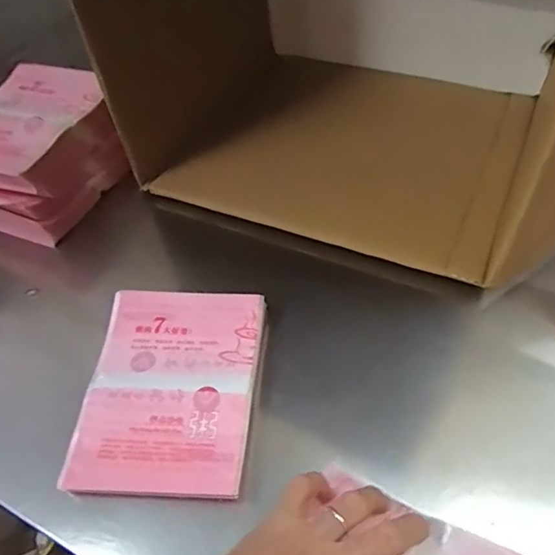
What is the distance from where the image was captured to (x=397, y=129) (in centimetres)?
65.0

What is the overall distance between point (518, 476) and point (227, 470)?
1.276ft

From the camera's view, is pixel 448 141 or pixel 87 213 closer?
pixel 87 213

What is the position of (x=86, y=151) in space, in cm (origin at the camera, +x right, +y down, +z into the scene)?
(-18.6, -12.3, 50.9)

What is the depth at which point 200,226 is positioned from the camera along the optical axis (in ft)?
1.746

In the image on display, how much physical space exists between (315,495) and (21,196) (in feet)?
1.218

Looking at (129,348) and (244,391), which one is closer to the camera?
(244,391)

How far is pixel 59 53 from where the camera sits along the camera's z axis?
2.578ft

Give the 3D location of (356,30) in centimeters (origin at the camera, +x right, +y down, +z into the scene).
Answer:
(10.1, -31.5, 65.5)

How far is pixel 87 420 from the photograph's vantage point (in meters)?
0.371

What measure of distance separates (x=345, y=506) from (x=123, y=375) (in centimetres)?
19.5

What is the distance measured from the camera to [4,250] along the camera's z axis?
1.811 feet

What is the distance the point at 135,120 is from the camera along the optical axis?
0.580 metres

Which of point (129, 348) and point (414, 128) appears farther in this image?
point (414, 128)

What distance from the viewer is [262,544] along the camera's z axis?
28.4cm

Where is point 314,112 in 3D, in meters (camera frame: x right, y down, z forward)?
(0.047, -0.202, 0.631)

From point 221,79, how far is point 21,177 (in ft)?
1.120

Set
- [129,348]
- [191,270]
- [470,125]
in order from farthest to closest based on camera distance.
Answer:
1. [470,125]
2. [191,270]
3. [129,348]

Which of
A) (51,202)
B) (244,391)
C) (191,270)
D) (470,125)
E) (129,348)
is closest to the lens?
(244,391)

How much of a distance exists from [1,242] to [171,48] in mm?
273

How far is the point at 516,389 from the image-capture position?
52.8 cm

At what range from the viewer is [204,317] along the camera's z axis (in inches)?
16.62

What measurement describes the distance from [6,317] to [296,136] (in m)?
0.592
